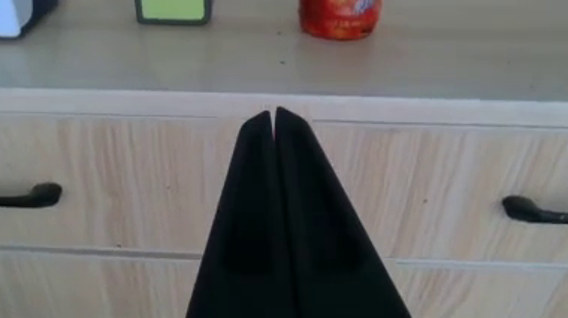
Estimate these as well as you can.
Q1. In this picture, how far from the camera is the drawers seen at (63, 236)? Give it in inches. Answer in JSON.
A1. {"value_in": 15.6}

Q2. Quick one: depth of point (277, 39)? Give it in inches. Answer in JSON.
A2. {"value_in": 15.5}

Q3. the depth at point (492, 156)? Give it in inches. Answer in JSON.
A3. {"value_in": 14.0}

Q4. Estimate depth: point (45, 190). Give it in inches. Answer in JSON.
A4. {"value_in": 14.0}

